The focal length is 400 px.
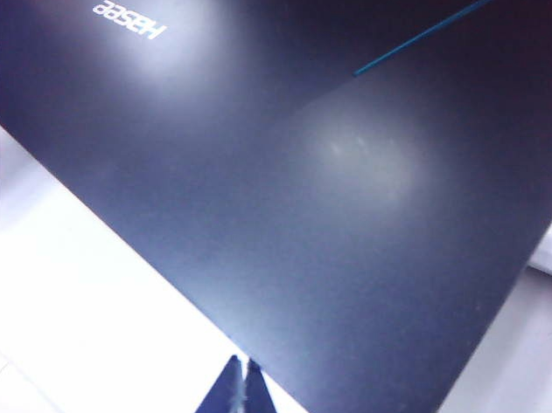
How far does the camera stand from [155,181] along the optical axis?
0.423 feet

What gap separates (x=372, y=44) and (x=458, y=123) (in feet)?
0.158

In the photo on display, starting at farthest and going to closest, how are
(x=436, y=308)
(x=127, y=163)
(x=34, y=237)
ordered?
1. (x=34, y=237)
2. (x=127, y=163)
3. (x=436, y=308)

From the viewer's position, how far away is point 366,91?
13.6cm

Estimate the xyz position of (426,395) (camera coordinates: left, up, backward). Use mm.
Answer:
(-32, -40, -85)

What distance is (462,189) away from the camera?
0.361ft

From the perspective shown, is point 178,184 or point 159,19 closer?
point 178,184

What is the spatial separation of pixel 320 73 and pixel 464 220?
0.073m

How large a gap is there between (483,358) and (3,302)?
19.1 centimetres

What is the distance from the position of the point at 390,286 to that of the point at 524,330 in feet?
0.208

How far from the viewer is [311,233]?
0.360 feet

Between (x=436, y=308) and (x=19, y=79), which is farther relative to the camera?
(x=19, y=79)

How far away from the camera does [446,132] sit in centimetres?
12.2

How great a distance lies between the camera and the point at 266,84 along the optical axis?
14.6 cm

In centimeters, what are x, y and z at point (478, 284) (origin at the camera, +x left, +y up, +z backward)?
(-4.8, -1.9, -9.5)

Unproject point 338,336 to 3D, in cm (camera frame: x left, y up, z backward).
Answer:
(-1.5, -3.1, -9.4)

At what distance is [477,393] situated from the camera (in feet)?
0.399

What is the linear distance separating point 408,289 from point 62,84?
6.07 inches

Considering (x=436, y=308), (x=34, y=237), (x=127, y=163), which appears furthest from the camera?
(x=34, y=237)

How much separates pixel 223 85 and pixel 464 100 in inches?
3.29

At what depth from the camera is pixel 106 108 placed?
0.152 m

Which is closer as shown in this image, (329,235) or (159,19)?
(329,235)

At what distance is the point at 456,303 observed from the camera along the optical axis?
0.308 feet
